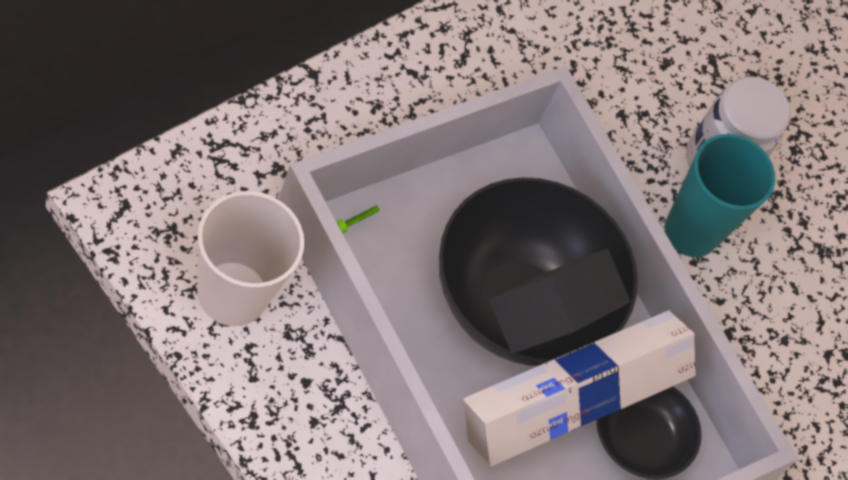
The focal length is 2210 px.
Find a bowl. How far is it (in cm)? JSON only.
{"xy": [521, 249], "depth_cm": 183.3}
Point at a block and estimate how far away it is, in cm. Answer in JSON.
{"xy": [559, 301], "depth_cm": 168.3}
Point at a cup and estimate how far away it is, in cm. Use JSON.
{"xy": [246, 254], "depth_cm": 176.5}
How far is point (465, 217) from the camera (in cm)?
179.5
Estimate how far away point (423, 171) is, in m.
1.854
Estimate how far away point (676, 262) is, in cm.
178.3
